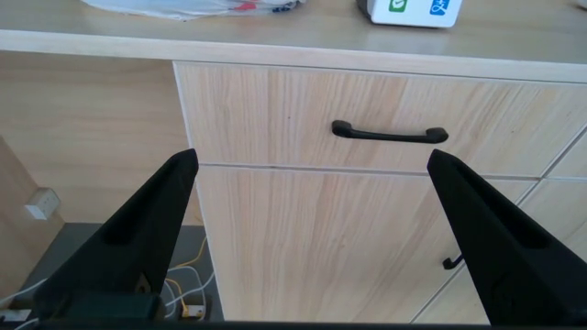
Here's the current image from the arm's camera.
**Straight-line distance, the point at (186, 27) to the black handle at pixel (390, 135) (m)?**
About 0.219 metres.

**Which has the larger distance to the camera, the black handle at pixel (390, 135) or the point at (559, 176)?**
The point at (559, 176).

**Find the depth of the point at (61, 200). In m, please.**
About 1.164 metres.

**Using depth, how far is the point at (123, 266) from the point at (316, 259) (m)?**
About 0.455 metres.

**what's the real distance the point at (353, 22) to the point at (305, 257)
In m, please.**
About 0.349 metres.

